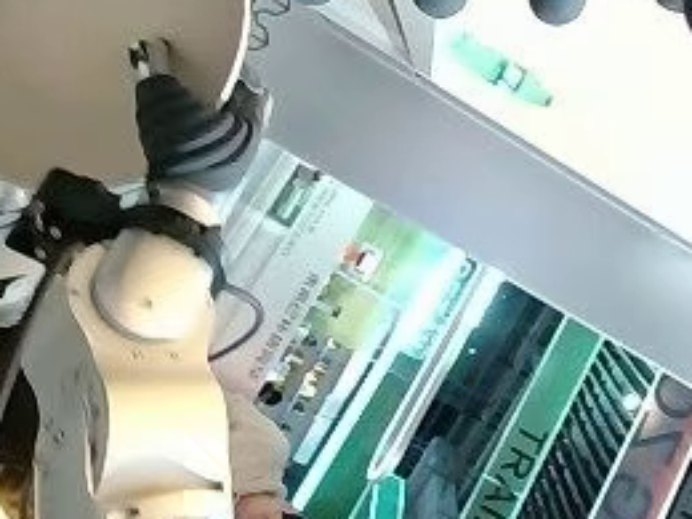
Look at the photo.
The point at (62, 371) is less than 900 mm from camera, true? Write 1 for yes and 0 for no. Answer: 1
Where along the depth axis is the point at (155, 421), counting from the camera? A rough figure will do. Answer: About 37 cm
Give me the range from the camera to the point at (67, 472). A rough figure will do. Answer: About 38 cm
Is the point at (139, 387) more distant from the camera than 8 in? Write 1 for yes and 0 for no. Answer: 1
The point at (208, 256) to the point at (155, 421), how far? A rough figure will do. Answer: About 8 cm
